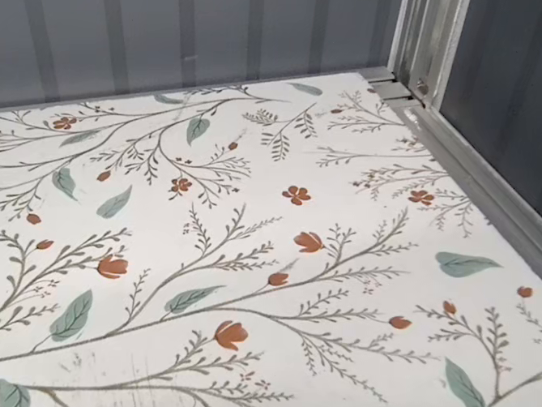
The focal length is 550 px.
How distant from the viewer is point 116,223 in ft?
1.00

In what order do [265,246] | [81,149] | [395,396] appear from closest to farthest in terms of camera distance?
[395,396]
[265,246]
[81,149]

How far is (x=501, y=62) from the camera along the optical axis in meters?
0.42

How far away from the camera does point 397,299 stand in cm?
27.8

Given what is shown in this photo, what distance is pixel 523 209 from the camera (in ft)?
1.23

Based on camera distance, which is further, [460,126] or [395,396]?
[460,126]

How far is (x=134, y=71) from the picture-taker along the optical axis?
42.6cm

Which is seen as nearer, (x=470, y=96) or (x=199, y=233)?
(x=199, y=233)

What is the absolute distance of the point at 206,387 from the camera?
0.750ft

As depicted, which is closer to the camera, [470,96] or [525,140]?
[525,140]

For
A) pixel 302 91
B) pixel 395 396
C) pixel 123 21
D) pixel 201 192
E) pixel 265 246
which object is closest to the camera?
pixel 395 396

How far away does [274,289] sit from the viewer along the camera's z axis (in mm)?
277

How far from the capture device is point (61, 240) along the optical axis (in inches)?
11.49

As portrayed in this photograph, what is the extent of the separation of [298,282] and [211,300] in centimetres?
4.6

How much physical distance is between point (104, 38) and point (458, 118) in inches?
11.33

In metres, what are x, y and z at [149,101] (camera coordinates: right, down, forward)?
(-0.095, -0.072, 0.421)

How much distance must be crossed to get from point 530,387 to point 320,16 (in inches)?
11.92

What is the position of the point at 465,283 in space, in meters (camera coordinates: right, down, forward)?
(0.100, 0.040, 0.290)

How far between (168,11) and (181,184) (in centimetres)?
14.1

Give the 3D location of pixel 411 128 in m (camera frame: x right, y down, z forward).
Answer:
(0.102, -0.050, 0.420)

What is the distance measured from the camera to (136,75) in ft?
1.41

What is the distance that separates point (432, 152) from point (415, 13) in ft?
0.42

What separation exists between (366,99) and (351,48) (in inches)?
2.03
